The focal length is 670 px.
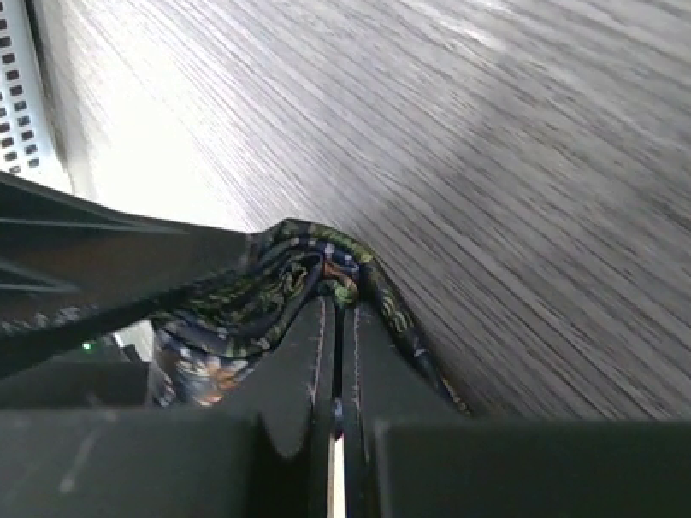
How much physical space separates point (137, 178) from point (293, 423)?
25.2 centimetres

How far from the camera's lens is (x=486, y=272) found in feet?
0.379

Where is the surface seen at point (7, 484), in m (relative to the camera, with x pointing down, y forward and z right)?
(0.011, 0.034, -0.017)

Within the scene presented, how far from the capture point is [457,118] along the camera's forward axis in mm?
110

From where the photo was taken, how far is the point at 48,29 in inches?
15.29

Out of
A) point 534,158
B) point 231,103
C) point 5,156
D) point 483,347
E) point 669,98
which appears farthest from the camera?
point 5,156

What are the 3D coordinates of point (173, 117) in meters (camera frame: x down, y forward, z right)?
(-0.051, 0.237, -0.061)

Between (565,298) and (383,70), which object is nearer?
(565,298)

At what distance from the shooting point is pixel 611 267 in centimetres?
9.2

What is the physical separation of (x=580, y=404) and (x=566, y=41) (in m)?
0.055

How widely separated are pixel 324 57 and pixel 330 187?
0.097 feet

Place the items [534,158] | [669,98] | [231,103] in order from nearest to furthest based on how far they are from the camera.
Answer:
[669,98] < [534,158] < [231,103]

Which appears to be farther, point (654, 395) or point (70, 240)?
point (70, 240)

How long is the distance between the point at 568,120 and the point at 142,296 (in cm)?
8.4

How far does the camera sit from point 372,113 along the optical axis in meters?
0.131

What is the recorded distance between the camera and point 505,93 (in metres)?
0.099

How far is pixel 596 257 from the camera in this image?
94mm

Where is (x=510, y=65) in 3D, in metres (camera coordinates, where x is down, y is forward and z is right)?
(-0.028, 0.096, 0.024)

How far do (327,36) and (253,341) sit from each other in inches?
2.59

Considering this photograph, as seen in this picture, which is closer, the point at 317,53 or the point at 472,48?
the point at 472,48

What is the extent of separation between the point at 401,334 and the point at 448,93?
0.162ft

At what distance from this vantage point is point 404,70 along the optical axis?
0.386 ft

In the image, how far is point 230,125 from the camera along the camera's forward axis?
7.65 inches
